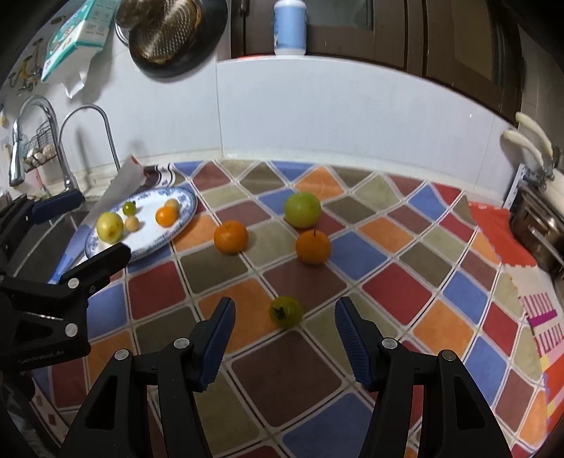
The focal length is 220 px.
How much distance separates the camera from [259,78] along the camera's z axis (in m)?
0.307

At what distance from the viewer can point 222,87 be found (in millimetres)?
320

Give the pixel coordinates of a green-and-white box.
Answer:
(75,36)

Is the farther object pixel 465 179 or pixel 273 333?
pixel 465 179

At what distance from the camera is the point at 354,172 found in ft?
1.227

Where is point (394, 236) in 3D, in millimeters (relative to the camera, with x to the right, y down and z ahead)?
(161, -8, 292)

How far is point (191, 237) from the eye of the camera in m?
0.284

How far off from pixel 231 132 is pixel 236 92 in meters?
0.085

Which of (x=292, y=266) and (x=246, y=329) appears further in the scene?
(x=292, y=266)

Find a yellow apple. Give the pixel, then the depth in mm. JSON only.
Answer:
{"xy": [110, 227], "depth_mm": 249}

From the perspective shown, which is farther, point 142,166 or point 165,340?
point 142,166

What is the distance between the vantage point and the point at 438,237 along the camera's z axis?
29.1 centimetres

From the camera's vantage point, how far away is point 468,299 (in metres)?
0.198

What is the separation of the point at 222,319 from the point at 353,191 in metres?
0.349

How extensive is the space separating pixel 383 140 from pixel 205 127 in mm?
354

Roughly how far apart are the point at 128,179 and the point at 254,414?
48.6 cm

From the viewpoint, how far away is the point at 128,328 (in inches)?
6.77

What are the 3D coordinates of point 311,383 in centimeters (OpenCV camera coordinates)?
(2.1, 11.5, 14.8)

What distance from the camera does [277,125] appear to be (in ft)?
1.204
